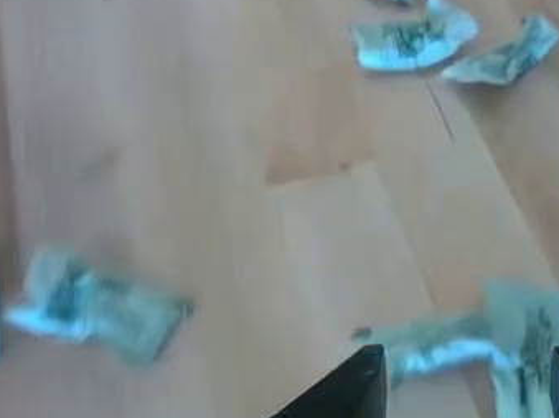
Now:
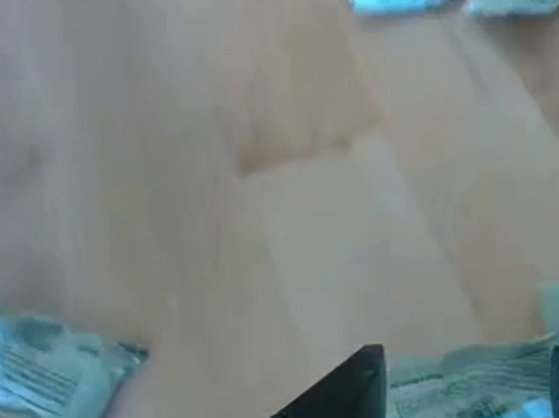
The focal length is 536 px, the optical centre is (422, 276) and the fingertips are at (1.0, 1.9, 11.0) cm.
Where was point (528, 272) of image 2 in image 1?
[472, 272]
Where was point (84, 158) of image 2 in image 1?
[149, 159]
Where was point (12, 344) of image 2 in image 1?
[99, 292]
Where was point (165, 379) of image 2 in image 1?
[207, 327]
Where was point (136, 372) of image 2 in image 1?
[183, 321]
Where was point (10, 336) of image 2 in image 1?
[98, 286]
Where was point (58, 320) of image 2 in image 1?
[131, 277]
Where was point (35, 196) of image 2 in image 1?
[112, 185]
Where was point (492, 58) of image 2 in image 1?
[460, 114]
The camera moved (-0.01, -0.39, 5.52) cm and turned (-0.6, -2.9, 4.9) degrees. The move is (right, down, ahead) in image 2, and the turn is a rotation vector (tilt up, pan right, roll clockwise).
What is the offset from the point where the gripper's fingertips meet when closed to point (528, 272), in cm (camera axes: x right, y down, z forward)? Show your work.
Match in image 1: (472, 272)
Lens distortion: small
With the camera's turn undone = (472, 272) rotated by (0.6, 2.9, -4.9) degrees = (499, 261)
Shift in x = 499 − 528 = -29 px
Pixels from centre = 499 − 422 = 77 px
Depth = (focal length × move right − pixels from centre × move ahead) ÷ shift = (536 × (-0.01) − 77 × 5.52) ÷ (-29) = (-5.36 − 425.04) ÷ (-29) = -430.4 ÷ (-29) = 14.8 cm
Right of the camera = (x − centre x) × depth ÷ focal length = (528 − 422) × 14.8 ÷ 536 = 2.9 cm
Down from the camera = (y − centre y) × depth ÷ focal length = (272 − 276) × 14.8 ÷ 536 = -0.1 cm
From the fingertips = (right, down, depth) − fingertips = (2.9, -0.1, 14.8) − (1.0, 1.9, 11.0) = (1.9, -2.0, 3.8) cm
If I closed now, would that point be between the fingertips? no
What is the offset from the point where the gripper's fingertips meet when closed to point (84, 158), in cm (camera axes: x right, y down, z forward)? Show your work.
Match in image 1: (149, 159)
Lens distortion: small
With the camera's turn undone = (149, 159) rotated by (0.6, 2.9, -4.9) degrees = (173, 178)
Shift in x = 173 − 84 = 89 px
Pixels from centre = 173 − 422 = -249 px
Depth = (focal length × move right − pixels from centre × move ahead) ÷ shift = (536 × (-0.01) − (-249) × 5.52) ÷ 89 = (-5.36 − (-1374.48)) ÷ 89 = 1369.12 ÷ 89 = 15.4 cm
Right of the camera = (x − centre x) × depth ÷ focal length = (84 − 422) × 15.4 ÷ 536 = -9.7 cm
Down from the camera = (y − centre y) × depth ÷ focal length = (158 − 276) × 15.4 ÷ 536 = -3.4 cm
From the fingertips = (right, down, depth) − fingertips = (-9.7, -3.4, 15.4) − (1.0, 1.9, 11.0) = (-10.7, -5.3, 4.4) cm
If I closed now, would that point be between the fingertips? no
